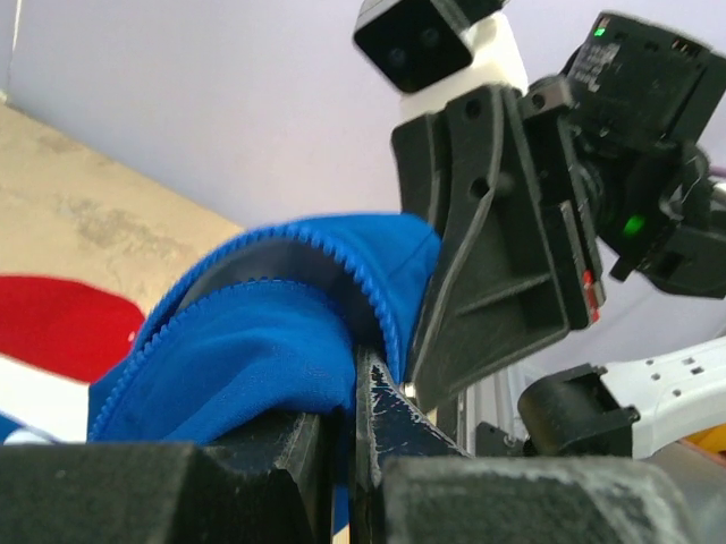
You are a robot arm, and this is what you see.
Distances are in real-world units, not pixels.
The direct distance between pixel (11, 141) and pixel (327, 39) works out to 39.1 cm.
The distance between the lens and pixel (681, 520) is 3.2 cm.
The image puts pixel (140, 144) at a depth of 68.0 cm.
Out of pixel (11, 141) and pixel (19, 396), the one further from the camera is pixel (11, 141).
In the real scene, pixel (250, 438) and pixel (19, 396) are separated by 27.0 cm, point to point.
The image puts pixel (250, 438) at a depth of 8.0 cm.
